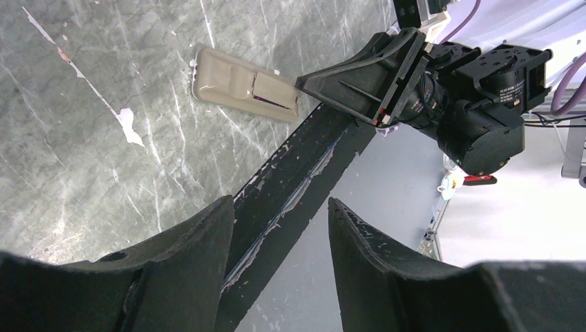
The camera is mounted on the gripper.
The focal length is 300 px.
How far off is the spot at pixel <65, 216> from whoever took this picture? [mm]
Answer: 218 mm
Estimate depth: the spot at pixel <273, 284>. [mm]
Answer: 377 mm
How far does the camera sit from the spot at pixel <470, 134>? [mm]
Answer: 289 mm
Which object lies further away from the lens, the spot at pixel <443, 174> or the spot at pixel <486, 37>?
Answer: the spot at pixel <443, 174>
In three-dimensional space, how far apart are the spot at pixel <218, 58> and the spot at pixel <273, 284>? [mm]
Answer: 273 mm
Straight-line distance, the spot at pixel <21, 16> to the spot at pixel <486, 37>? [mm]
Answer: 510 mm
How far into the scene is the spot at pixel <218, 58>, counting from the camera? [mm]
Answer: 273 mm
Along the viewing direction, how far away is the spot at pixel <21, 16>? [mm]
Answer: 191 mm
